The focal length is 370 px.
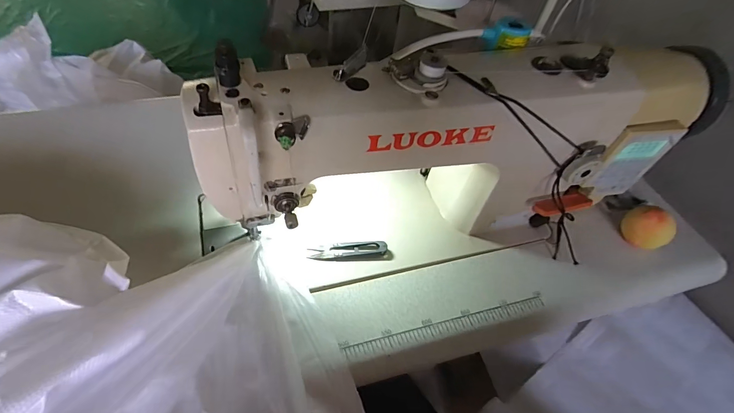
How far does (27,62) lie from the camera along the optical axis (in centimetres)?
104.5

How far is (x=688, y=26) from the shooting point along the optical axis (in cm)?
76.7

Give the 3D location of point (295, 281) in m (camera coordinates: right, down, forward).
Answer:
(-0.088, 0.091, 0.441)

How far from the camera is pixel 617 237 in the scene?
22.38 inches

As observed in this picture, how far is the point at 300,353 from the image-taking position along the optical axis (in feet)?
1.28

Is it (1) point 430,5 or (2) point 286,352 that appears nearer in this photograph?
(2) point 286,352

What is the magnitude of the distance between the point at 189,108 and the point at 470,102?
0.802 ft

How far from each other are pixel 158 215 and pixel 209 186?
21.7 cm

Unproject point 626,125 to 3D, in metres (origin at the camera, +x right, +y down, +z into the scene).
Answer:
(0.281, -0.087, 0.433)

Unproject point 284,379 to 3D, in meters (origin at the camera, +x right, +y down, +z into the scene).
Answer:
(-0.084, 0.174, 0.362)

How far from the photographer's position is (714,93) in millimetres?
470

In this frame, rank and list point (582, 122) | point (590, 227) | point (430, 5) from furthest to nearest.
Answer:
point (430, 5)
point (590, 227)
point (582, 122)

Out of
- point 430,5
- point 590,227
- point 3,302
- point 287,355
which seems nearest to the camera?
point 3,302

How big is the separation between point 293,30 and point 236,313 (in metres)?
2.32

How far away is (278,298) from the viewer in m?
0.41

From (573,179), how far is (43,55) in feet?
4.59

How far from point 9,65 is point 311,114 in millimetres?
1358

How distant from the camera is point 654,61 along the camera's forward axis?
1.483 feet

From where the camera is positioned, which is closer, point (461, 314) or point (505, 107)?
point (505, 107)

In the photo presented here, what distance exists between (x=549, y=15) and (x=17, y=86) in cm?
143.4

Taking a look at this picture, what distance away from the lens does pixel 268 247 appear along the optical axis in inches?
17.97

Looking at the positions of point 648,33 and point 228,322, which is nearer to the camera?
point 228,322

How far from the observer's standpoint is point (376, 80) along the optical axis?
34.1 centimetres
